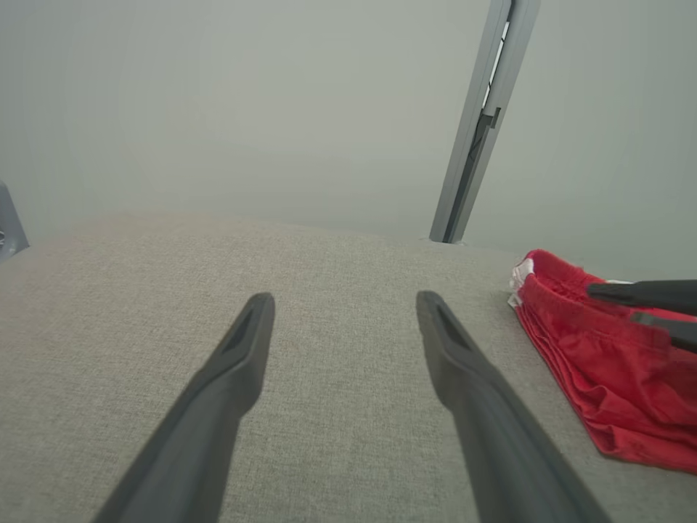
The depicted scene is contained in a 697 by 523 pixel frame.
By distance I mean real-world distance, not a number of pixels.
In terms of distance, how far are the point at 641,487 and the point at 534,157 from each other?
60.2 cm

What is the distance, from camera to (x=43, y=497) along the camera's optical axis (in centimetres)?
15.4

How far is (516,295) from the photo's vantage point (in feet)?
1.037

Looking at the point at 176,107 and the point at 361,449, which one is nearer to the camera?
the point at 361,449

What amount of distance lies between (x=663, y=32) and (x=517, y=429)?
0.773 meters

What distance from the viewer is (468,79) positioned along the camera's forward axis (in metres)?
0.599

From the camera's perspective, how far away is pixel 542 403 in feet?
0.728

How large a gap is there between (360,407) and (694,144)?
2.583ft

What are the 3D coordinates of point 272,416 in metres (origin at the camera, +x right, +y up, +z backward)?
(-0.042, -0.087, -0.196)

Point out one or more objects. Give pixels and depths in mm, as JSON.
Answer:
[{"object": "garment", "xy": [642, 392], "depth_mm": 197}]

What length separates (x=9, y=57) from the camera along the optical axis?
619mm

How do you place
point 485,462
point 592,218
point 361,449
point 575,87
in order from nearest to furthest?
1. point 485,462
2. point 361,449
3. point 575,87
4. point 592,218

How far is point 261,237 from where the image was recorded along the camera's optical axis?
39.7 cm

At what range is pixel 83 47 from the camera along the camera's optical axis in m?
0.609

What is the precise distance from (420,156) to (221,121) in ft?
1.224

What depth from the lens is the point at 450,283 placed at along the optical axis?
343mm

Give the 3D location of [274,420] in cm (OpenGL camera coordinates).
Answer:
(-4.1, -8.8, -19.4)

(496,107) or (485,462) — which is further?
(496,107)
